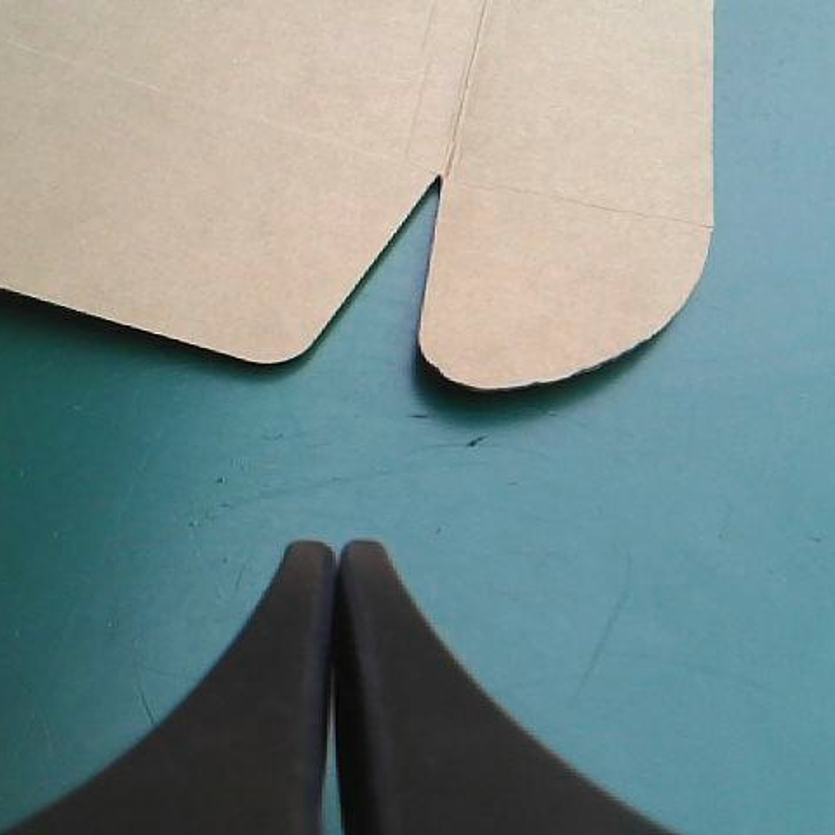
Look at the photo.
Give me the in-plane correction for aiming the gripper at the box at <294, 174>. Needs 13 mm to the left and 31 mm up to point at the box at <294, 174>.
